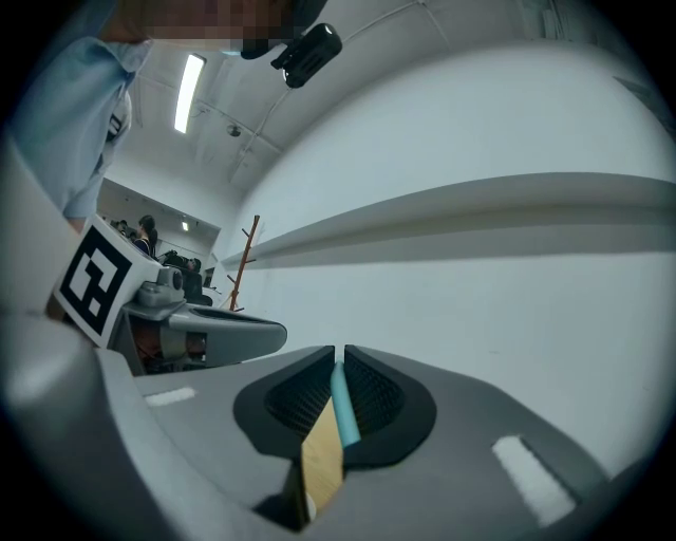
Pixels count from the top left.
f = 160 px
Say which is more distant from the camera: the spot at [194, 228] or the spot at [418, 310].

spot at [194, 228]

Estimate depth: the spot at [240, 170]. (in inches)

100.6

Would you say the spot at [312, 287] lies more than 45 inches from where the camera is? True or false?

False

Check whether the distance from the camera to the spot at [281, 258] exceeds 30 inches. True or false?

True

